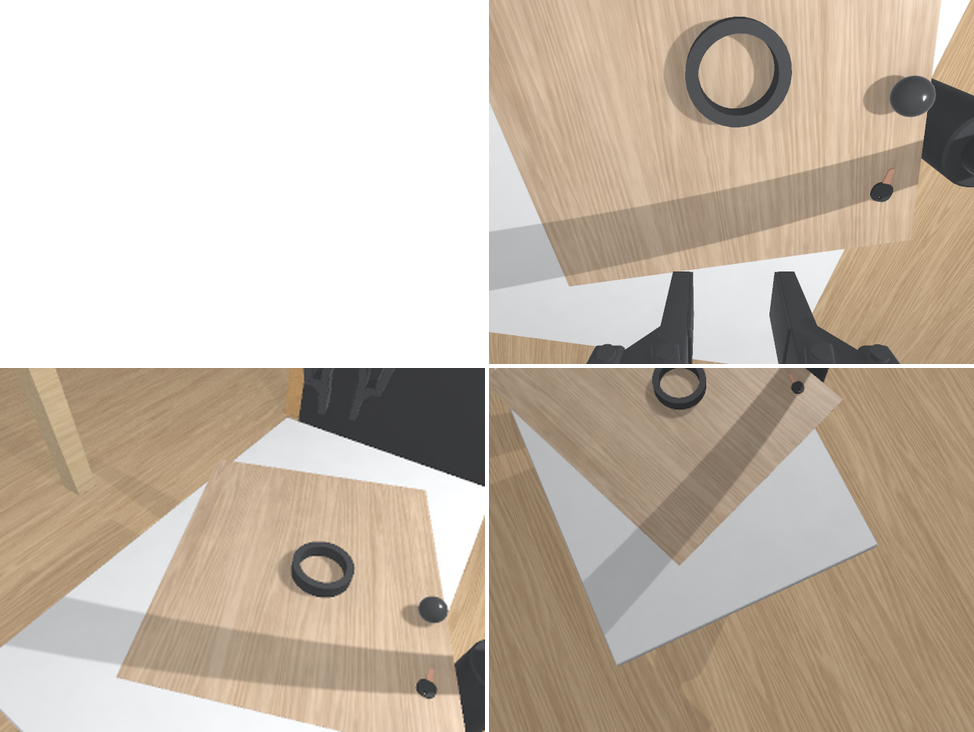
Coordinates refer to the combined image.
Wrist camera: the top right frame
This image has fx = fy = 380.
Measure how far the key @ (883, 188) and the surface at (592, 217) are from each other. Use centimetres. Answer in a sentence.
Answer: The 3D distance between the key @ (883, 188) and the surface at (592, 217) comes to 34.4 centimetres.
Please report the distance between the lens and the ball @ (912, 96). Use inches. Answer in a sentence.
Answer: The range from the camera to the ball @ (912, 96) is 14.5 inches.
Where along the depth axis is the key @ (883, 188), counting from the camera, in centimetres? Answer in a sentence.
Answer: In this image, the depth of the key @ (883, 188) is roughly 45.3 centimetres.
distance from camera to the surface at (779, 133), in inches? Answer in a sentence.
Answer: The distance from the camera to the surface at (779, 133) is 16.3 inches.
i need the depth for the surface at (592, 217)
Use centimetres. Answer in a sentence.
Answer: Seen from the camera, the surface at (592, 217) lies at a depth of 44.2 centimetres.
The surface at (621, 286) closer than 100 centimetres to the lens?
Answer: yes
